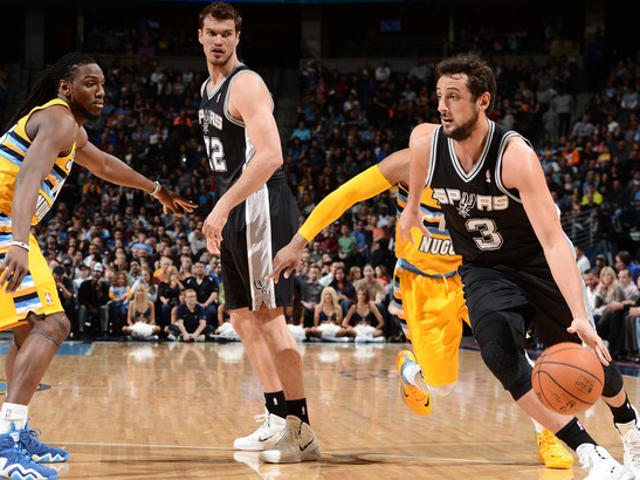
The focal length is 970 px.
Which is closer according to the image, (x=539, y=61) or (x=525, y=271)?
(x=525, y=271)

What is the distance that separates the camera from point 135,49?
82.2 feet

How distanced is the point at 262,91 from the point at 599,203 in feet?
44.0

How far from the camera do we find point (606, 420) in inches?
246

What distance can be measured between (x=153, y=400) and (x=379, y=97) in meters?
16.7

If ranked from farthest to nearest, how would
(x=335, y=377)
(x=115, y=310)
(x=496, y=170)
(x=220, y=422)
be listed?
(x=115, y=310) → (x=335, y=377) → (x=220, y=422) → (x=496, y=170)

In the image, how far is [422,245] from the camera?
5.26 metres

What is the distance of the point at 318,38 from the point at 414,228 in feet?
67.7

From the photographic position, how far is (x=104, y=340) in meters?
13.7

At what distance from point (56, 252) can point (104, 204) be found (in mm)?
3051

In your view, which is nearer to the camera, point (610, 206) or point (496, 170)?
point (496, 170)

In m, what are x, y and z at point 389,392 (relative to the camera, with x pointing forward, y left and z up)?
(7.76, -0.55, -1.22)

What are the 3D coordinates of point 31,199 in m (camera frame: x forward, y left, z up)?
(4.13, 1.23, 0.17)

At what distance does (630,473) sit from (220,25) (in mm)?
2840

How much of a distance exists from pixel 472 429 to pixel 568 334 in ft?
5.93

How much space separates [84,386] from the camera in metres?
7.75

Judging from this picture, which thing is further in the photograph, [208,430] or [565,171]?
[565,171]

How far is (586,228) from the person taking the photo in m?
16.8

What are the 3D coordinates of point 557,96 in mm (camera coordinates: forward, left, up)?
(21978, -5375, 3244)

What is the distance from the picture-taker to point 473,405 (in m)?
6.99

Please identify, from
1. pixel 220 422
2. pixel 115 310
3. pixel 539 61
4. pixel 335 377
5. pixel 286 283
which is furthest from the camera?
pixel 539 61

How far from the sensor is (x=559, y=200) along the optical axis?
17.5m

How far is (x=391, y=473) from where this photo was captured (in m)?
4.40
